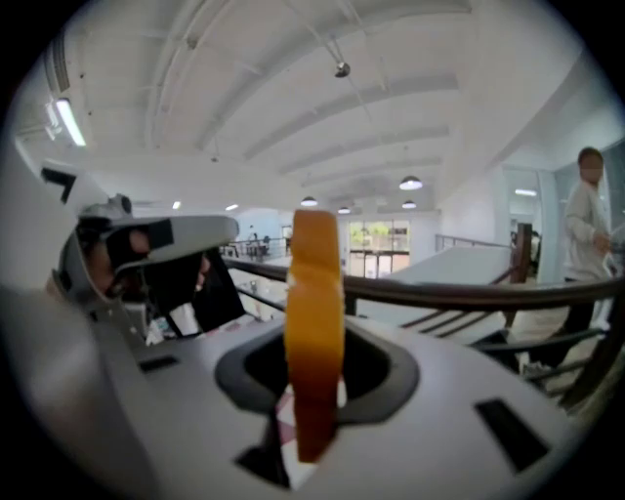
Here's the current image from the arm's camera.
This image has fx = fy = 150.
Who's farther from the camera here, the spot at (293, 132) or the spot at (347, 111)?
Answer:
the spot at (293, 132)
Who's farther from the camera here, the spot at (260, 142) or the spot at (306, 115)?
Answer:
the spot at (260, 142)
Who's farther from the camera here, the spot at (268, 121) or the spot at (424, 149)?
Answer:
the spot at (424, 149)
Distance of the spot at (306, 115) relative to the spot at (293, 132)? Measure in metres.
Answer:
0.51 m
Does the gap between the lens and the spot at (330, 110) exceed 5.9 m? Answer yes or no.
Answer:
no
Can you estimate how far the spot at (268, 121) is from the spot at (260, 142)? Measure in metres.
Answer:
0.92 m
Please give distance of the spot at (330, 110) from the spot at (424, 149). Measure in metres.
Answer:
2.97 m
